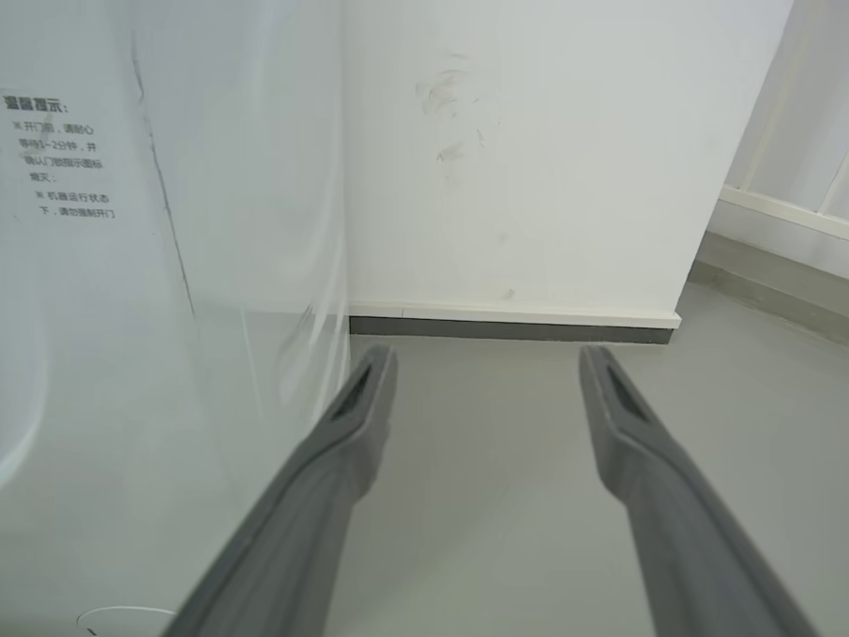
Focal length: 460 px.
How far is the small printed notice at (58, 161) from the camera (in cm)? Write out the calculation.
True span: about 5.0 cm
Endpoints: (47, 96), (68, 221)
Span in the image = sqrt((68 - 47)^2 + (221 - 96)^2) = 127 px
Depth = focal length * true span / span in the image = 460 * 5.0 / 127 = 18.1 cm
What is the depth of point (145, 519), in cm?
30.7
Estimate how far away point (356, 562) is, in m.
0.56
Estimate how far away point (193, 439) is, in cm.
26.9
